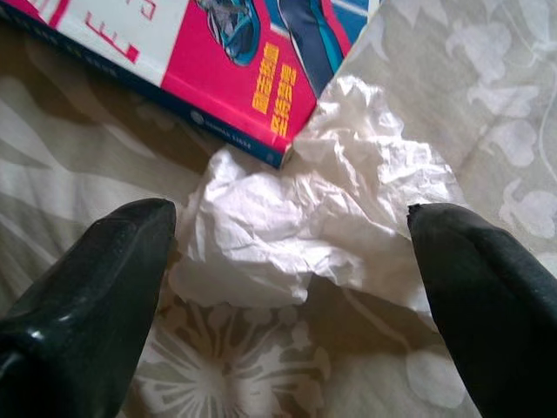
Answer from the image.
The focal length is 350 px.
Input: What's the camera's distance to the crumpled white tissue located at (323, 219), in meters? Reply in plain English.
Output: The depth of the crumpled white tissue located at (323, 219) is 0.111 m.
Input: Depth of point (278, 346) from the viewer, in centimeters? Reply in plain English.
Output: Looking through the camera, point (278, 346) is about 12.4 cm away.
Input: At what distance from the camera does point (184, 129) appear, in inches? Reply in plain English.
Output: Looking through the camera, point (184, 129) is about 5.2 in away.
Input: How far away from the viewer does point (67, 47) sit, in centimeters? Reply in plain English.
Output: The depth of point (67, 47) is 12.3 cm.
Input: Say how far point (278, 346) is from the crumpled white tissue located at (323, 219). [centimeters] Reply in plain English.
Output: Measured in 3D, the distance from point (278, 346) to the crumpled white tissue located at (323, 219) is 4.9 cm.
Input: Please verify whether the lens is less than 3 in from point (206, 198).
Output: no
